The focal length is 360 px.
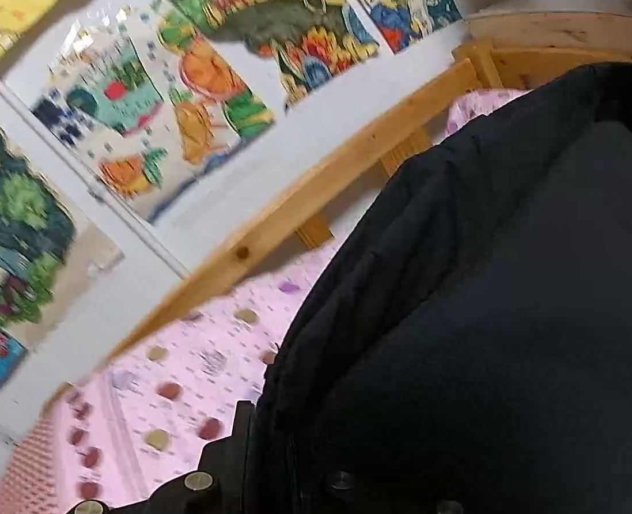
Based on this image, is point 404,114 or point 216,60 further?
point 404,114

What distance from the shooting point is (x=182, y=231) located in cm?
52.2

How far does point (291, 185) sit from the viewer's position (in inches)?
20.92

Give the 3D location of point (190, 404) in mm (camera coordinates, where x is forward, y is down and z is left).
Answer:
(230, 106, 90)

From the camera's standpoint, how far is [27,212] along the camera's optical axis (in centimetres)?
39.7

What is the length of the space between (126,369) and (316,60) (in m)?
0.530

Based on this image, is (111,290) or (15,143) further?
(111,290)

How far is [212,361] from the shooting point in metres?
0.259

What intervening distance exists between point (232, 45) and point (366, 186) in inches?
12.24

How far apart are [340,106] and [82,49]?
0.418 metres

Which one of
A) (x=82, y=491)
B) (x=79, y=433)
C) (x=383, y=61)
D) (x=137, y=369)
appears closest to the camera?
(x=82, y=491)

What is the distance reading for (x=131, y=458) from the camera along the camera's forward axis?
0.190 meters

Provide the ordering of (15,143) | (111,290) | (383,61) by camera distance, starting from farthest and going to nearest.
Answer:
(383,61) → (111,290) → (15,143)

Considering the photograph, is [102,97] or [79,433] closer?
[79,433]

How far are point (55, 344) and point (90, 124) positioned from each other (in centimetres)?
36.5

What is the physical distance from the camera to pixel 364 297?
0.113m

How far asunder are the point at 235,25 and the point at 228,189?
0.888 ft

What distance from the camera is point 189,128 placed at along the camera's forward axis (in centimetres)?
47.8

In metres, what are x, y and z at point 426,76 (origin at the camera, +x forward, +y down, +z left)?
(0.619, -0.363, -0.225)

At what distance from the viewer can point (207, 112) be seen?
0.484 meters

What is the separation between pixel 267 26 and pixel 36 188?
1.398 feet

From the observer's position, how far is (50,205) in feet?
1.359

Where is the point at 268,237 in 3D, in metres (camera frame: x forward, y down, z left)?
(0.521, -0.029, 0.069)
